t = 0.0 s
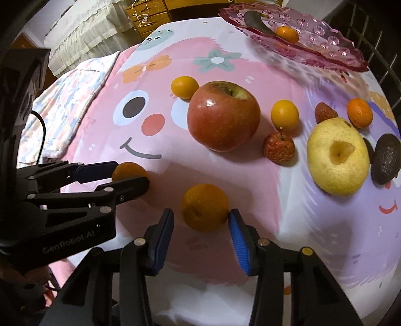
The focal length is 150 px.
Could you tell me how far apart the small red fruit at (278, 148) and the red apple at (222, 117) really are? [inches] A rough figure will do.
2 inches
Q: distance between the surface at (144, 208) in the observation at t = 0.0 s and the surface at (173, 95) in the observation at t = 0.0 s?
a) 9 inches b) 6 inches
b
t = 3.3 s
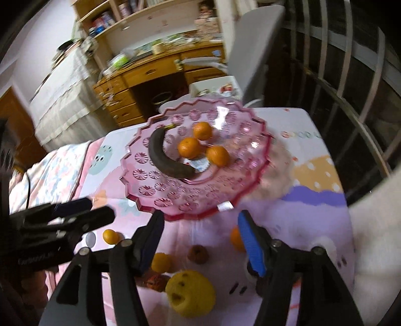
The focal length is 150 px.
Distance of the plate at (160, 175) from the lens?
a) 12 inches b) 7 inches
a
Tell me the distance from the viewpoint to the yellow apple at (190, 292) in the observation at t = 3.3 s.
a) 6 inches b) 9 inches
a
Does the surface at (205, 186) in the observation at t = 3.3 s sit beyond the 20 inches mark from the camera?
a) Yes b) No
b
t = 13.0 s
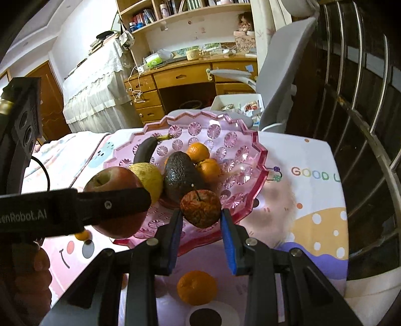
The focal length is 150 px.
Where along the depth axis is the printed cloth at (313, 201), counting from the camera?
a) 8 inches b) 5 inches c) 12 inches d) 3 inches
a
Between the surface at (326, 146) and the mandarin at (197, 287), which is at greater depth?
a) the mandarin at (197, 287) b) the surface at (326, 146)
b
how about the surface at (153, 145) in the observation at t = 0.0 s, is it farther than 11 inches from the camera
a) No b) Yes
a
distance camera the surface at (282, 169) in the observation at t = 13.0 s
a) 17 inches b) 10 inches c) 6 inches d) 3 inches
b
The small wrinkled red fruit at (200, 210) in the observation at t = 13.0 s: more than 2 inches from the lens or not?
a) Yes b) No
a
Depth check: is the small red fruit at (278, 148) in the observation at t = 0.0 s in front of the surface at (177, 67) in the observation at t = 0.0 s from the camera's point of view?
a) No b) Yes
b
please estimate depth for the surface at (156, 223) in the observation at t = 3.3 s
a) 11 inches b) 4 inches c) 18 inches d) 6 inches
b
